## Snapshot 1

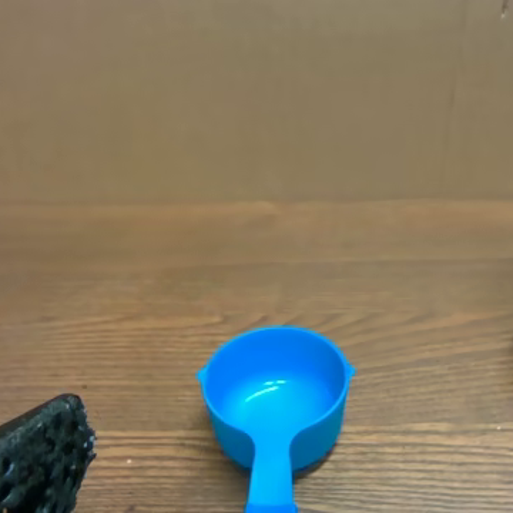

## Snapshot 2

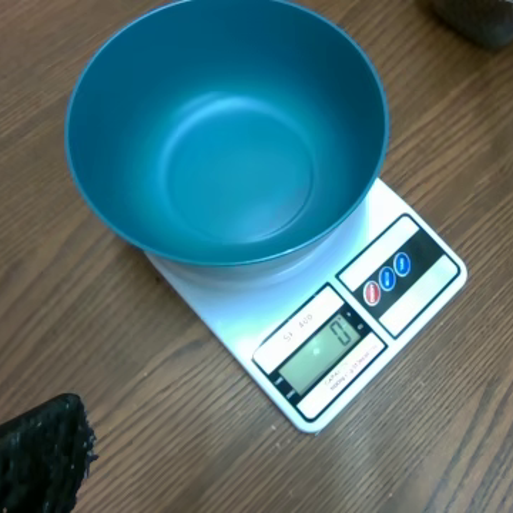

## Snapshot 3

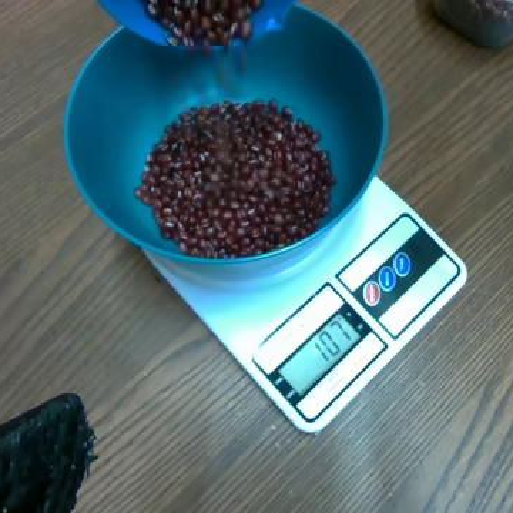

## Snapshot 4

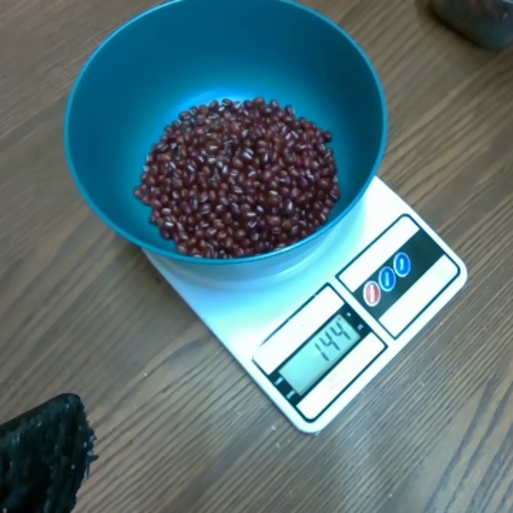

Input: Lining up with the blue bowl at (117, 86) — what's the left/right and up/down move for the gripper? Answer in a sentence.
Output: Shift it 115 mm to the left and 44 mm up.
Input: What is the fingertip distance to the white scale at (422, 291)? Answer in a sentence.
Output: The fingertips are 220 mm from the white scale at (422, 291).
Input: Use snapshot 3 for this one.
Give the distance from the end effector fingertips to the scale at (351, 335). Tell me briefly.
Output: Roughly 198 mm.
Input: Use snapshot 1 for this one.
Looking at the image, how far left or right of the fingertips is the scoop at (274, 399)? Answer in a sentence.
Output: It's 28 mm to the left.
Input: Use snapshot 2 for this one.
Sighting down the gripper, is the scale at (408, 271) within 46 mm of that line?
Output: nope
